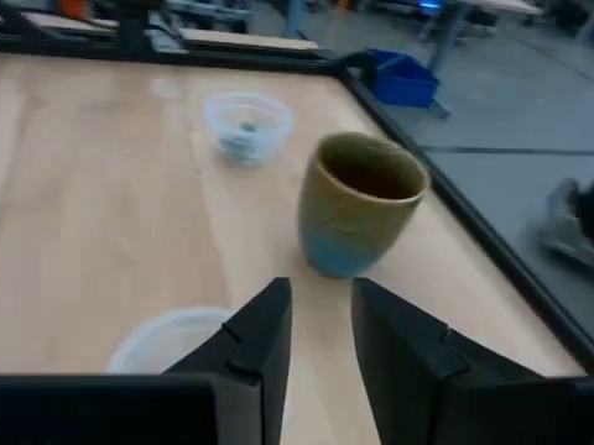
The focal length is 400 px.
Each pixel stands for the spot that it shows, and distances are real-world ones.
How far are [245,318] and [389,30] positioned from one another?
4141 millimetres

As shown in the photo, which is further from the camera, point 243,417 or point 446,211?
point 446,211

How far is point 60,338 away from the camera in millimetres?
279

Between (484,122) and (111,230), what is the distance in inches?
121.91

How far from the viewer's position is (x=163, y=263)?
350mm

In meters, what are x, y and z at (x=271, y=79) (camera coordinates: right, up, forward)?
(-0.045, 0.247, 0.696)

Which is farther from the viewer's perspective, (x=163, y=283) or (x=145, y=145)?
(x=145, y=145)

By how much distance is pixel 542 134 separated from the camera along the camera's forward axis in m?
3.02

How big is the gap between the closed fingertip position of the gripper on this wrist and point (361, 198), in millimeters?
198

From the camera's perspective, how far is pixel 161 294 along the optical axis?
1.071 feet

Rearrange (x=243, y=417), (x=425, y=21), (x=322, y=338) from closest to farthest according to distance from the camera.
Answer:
(x=243, y=417)
(x=322, y=338)
(x=425, y=21)

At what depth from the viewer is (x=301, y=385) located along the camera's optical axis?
0.30 metres

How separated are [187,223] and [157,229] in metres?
0.03

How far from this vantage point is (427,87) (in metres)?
2.75

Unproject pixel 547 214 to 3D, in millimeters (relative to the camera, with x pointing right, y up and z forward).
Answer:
(1293, 41, 2121)

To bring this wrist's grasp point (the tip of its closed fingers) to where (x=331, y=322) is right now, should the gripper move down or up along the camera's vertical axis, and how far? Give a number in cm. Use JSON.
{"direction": "down", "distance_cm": 6.6}

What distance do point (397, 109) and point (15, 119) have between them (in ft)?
8.65

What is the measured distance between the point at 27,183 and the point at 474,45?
5.20m

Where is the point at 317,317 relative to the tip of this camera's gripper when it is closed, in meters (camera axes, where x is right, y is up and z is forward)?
(0.011, -0.062, 0.239)

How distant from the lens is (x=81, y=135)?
0.46m

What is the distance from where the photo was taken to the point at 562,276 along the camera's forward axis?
1.82 meters

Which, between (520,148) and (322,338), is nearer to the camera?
(322,338)

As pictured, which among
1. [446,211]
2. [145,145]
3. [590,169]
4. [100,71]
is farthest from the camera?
[590,169]

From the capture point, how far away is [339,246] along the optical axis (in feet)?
1.09

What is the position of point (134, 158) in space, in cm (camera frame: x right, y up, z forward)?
(-18.5, 7.2, 44.9)

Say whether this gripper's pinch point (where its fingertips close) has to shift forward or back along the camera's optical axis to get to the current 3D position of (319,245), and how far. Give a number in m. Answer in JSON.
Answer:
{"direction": "forward", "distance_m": 0.236}

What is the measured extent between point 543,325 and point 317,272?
0.753 ft
